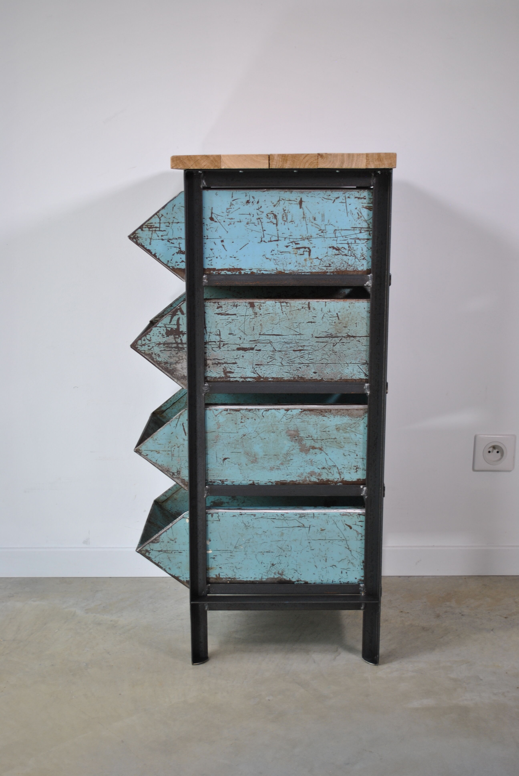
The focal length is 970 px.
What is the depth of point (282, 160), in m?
1.778
